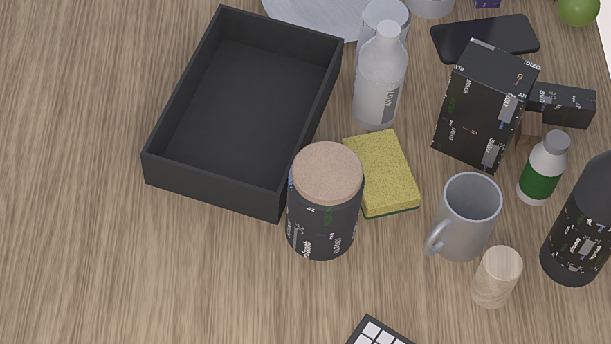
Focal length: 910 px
What's the camera depth reading for the bin at <243, 113>? Reply in plain English. -> It's about 1.258 m away.
Out of the surface at <468, 109> and the phone at <487, 30>, which is closer in? Reply in plain English. -> The surface at <468, 109> is closer to the camera.
I need to know: is the box at <484, 105> over 2.8 m from the camera? -> no
